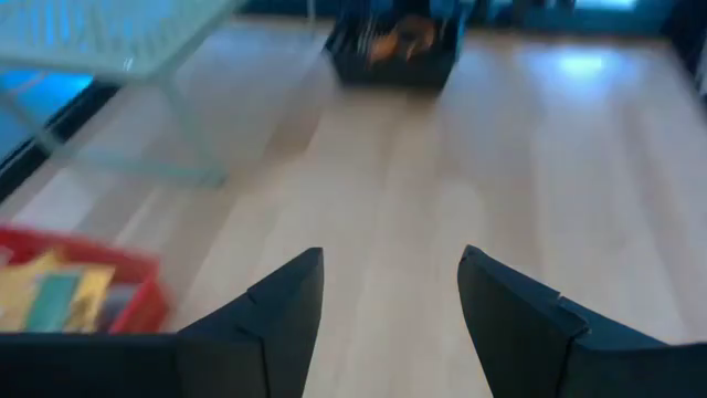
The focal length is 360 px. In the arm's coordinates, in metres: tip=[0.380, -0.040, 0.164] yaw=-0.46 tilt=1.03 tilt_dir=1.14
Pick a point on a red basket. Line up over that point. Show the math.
Red basket: pixel (25, 242)
Going straight down, the gripper lands at: (382, 389)
Error right in the image ≈ -0.272 m
Error up in the image ≈ 0.094 m
Image right, in the arm's axes = (cos(yaw), sin(yaw)) = (cos(-0.46), sin(-0.46)) = (0.896, -0.444)
Image up, in the arm's axes = (-sin(yaw), cos(yaw)) = (0.444, 0.896)
Move = error right × image right + error up × image up = -0.272 × (0.896, -0.444) + 0.094 × (0.444, 0.896) = (-0.202, 0.205) m
New position = tip + move = (0.380, -0.040) + (-0.202, 0.205) = (0.178, 0.165) m
Distance to move = √((-0.202)² + 0.205²) = 0.288 m
Lined up before moving (within 0.02 m)? 0.288 ≥ 0.02, so no
